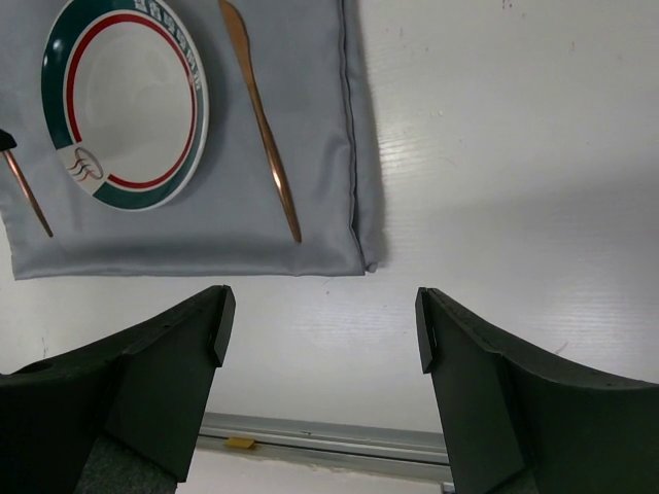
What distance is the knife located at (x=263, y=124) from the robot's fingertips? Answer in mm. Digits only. 235
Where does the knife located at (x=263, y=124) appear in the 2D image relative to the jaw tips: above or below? above
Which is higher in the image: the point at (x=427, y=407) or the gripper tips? the gripper tips
